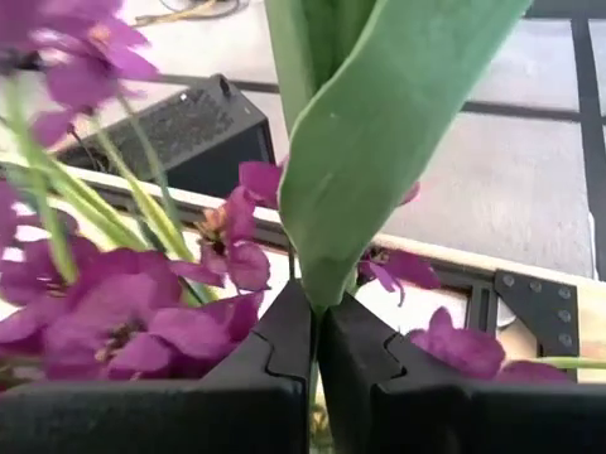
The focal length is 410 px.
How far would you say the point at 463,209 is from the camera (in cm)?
143.3

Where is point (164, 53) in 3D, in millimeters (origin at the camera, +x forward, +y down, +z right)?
(2208, -965, -771)

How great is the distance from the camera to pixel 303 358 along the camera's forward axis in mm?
65

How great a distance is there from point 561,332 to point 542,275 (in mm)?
49

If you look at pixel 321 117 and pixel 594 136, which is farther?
pixel 594 136

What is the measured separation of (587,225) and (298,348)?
5.213ft

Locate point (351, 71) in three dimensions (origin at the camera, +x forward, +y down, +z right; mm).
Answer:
(71, -27, 8)

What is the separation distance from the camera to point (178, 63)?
7.010ft

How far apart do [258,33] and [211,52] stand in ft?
0.936

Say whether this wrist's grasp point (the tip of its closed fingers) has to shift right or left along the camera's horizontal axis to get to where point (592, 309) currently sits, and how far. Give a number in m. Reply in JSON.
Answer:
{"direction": "right", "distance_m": 0.219}

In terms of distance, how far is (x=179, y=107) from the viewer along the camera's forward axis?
0.980 meters

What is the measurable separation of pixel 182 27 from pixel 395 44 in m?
2.667

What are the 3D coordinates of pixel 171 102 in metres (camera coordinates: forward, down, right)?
(0.998, -0.311, -0.332)

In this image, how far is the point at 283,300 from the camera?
0.293ft

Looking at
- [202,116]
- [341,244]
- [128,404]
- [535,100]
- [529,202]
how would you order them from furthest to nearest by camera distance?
[535,100] → [529,202] → [202,116] → [341,244] → [128,404]

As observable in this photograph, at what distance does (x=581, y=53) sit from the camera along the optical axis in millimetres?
1886

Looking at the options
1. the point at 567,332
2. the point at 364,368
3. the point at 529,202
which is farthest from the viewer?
the point at 529,202

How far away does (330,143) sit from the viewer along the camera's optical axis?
0.077 meters

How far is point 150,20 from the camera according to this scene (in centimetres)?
243.5

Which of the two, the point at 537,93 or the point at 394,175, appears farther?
the point at 537,93

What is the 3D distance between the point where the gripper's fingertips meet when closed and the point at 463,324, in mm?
271

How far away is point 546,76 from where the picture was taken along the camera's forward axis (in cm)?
181.5

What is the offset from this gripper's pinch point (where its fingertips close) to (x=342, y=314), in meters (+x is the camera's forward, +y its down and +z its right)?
(-0.027, -0.001, 0.005)

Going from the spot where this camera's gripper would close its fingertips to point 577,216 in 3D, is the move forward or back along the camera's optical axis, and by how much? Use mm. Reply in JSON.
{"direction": "forward", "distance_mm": 1277}

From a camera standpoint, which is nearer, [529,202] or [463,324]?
[463,324]

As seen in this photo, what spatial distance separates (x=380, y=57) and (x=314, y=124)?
16 mm

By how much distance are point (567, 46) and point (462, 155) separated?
89.0 centimetres
